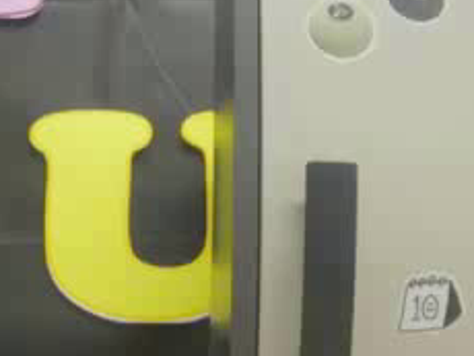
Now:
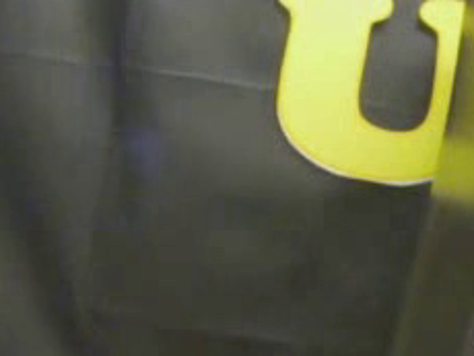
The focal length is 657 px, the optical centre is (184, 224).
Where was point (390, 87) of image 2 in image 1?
[159, 219]
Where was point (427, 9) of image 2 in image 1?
[188, 126]
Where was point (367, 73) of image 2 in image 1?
[134, 207]
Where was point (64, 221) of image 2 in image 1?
out of view
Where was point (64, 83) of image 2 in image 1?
out of view
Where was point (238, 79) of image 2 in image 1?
out of view
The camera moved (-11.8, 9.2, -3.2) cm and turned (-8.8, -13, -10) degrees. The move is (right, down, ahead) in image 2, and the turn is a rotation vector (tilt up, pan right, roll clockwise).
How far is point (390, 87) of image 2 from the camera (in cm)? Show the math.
Match in image 1: (159, 219)
Lens distortion: too large to triangulate
Depth: about 91.3 cm
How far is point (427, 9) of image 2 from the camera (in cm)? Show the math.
Match in image 1: (188, 126)
Lens distortion: too large to triangulate
Depth: about 88.9 cm
